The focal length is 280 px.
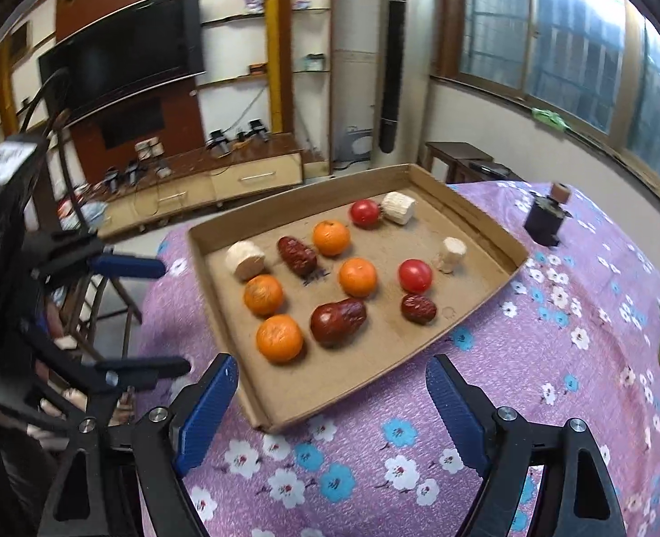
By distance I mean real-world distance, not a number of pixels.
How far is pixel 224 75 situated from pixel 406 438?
6.801 feet

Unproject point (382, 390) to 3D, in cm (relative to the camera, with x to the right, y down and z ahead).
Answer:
(3.8, 8.8, 18.6)

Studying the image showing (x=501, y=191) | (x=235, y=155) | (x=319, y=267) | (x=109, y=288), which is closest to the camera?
(x=319, y=267)

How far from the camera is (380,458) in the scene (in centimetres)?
15.0

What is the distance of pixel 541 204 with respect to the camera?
0.994ft

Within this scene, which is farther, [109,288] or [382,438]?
[109,288]

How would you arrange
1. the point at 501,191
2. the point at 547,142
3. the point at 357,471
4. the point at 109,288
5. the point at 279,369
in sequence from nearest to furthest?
the point at 357,471, the point at 279,369, the point at 501,191, the point at 547,142, the point at 109,288

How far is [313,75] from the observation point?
1.607m

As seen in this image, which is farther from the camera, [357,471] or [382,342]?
[382,342]

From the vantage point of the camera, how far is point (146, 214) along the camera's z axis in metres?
1.514

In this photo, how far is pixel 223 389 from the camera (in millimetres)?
91

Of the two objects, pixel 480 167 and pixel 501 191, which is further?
pixel 480 167

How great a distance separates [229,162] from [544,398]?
177.0 centimetres

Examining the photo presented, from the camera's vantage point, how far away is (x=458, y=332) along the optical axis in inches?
8.75

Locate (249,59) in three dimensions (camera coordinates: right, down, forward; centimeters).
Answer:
(-53.7, -141.2, 143.3)

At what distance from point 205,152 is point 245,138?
29.8cm

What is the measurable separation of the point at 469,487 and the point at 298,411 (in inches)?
5.30

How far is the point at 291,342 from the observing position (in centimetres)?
18.5

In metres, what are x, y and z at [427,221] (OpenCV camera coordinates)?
(0.119, -0.058, 0.323)

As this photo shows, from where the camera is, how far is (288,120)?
178.1 cm

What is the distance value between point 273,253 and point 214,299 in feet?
0.251

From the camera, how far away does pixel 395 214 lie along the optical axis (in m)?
0.298

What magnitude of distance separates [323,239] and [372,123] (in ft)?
6.877
